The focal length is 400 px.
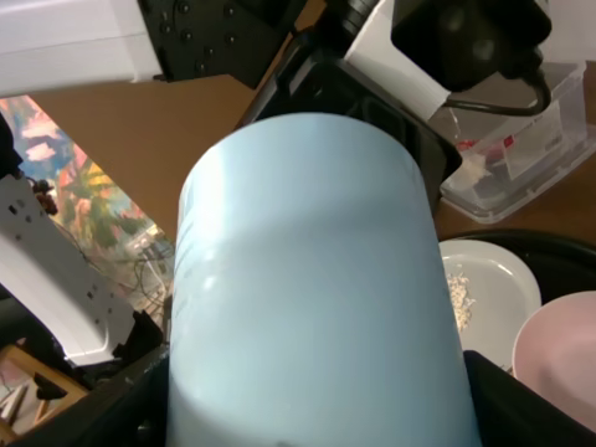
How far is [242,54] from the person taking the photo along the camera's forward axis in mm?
217

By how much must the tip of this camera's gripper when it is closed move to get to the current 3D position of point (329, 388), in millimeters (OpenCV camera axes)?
(3, -7, -28)

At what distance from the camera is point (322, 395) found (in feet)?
0.217

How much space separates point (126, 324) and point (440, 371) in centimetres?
42.7

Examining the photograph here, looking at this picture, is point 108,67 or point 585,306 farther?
point 585,306

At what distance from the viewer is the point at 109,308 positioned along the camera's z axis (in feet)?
1.368

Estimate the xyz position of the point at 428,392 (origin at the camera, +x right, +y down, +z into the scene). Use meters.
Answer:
(0.023, 0.030, 0.070)

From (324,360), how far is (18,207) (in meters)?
0.364

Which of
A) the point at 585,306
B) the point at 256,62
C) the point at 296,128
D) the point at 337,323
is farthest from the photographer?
the point at 585,306

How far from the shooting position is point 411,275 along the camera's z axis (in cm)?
8.0

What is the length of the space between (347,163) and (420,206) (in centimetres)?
2.1

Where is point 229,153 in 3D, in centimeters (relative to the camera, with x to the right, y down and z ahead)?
(-1.6, -1.7, 9.5)

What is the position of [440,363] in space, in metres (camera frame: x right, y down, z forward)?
(0.027, 0.026, 0.074)

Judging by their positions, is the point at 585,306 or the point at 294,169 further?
the point at 585,306

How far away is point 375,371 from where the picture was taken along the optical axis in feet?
0.224

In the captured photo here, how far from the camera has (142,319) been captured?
0.465 m

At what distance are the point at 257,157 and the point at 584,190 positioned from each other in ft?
1.585

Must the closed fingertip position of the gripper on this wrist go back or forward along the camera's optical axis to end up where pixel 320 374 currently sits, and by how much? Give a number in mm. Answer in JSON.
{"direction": "back", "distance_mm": 27}

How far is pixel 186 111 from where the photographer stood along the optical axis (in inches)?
25.47

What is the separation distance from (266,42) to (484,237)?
350mm

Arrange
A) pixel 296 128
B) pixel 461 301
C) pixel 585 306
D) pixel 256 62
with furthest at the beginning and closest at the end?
pixel 461 301 > pixel 585 306 > pixel 256 62 > pixel 296 128

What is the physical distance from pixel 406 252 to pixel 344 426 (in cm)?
3.6

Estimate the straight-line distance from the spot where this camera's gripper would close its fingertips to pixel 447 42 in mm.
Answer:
135

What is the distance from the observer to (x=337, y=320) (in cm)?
7.2

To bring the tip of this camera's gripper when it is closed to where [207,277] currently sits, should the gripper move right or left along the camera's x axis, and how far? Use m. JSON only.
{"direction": "left", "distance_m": 0.021}

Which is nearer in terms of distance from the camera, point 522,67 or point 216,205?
point 216,205

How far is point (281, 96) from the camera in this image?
17.0 cm
